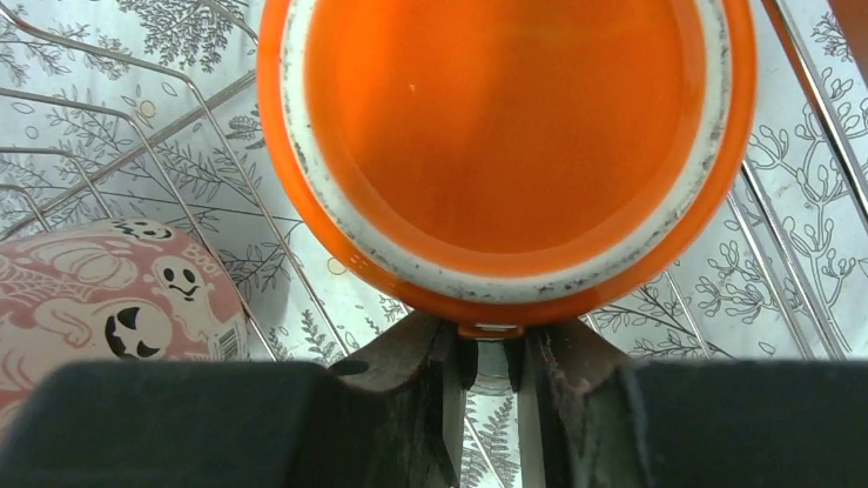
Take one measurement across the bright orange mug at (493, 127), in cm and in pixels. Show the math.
Physical size ~ 7.8 cm
Edge pixels: (264, 127), (749, 127)
Size in pixels = 749 - 264 = 485 px
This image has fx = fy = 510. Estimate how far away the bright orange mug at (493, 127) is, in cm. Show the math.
Depth = focal length * physical size / size in pixels = 510 * 7.8 / 485 = 8.2 cm
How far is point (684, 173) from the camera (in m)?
0.08
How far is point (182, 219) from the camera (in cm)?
22.5
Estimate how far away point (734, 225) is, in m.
0.19
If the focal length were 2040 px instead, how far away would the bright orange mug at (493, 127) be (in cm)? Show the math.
Depth = focal length * physical size / size in pixels = 2040 * 7.8 / 485 = 32.8 cm
